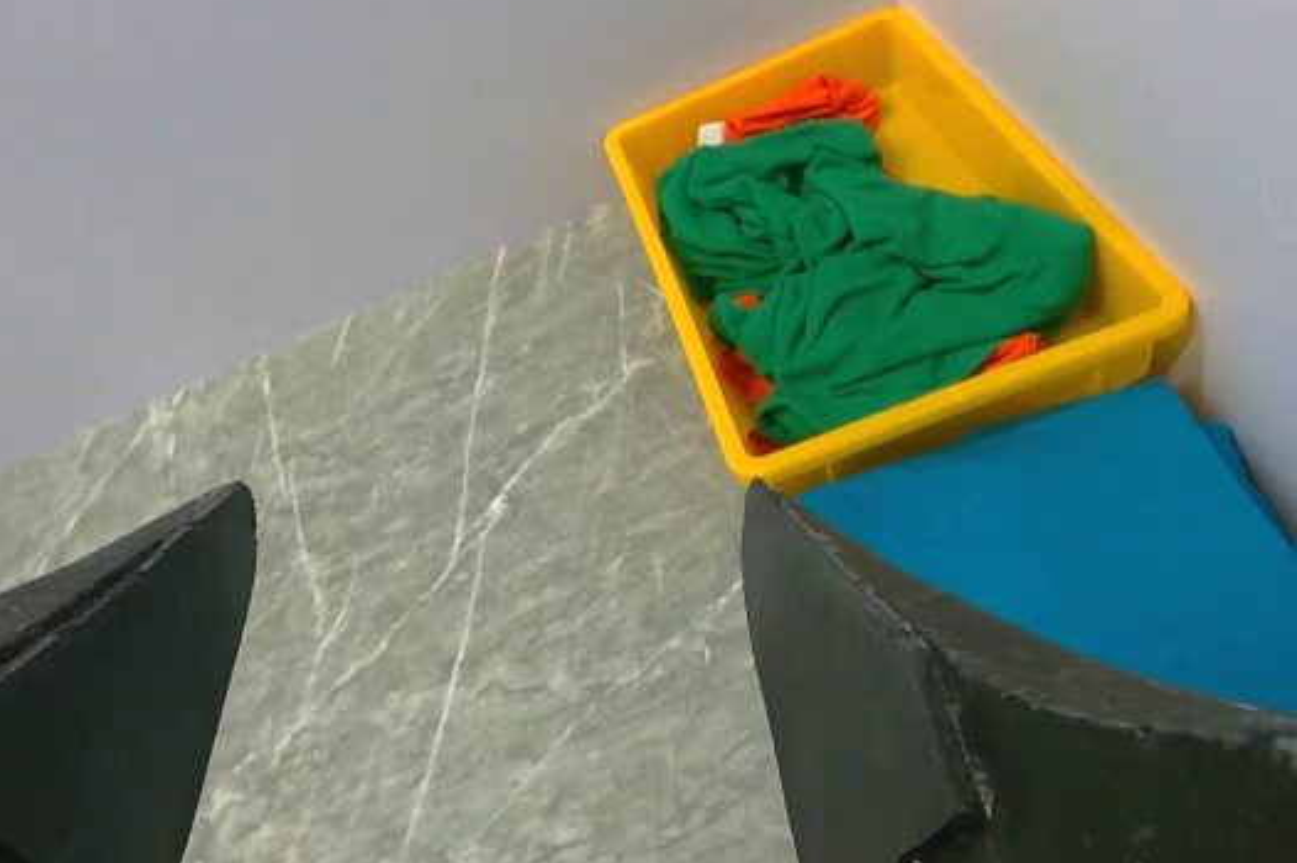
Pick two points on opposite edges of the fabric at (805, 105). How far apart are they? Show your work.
Physical size ~ 10.3 cm
Edge pixels: (743, 111), (878, 99)
Size in the image = sqrt((878 - 743)**2 + (111 - 99)**2) = 136 px
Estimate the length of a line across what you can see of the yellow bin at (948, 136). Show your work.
Physical size ~ 24.5 cm
Edge pixels: (676, 324), (1067, 173)
Size in the image = sqrt((1067 - 676)**2 + (324 - 173)**2) = 419 px
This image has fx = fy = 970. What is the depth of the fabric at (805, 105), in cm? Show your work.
Depth = focal length * physical size / size in the image = 970 * 10.3 / 136 = 73.5 cm
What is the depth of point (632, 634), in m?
0.565
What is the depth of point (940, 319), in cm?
56.2
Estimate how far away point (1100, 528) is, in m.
0.472
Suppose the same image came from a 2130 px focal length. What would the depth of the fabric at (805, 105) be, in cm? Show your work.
Depth = focal length * physical size / size in the image = 2130 * 10.3 / 136 = 161.3 cm
